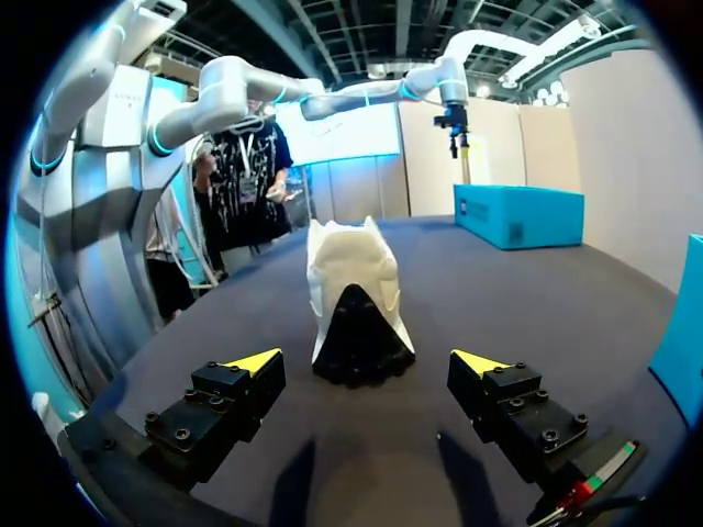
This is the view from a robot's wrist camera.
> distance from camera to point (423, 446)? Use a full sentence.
The range from the camera to point (423, 446) is 12 cm.
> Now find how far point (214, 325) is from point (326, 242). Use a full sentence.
The distance of point (326, 242) from point (214, 325) is about 25 cm.
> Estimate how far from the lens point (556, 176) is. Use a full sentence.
Along the camera's viewing axis, point (556, 176) is 155 cm out.
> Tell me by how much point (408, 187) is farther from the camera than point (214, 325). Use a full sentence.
The difference in camera distance, point (408, 187) minus point (214, 325), is 169 cm.
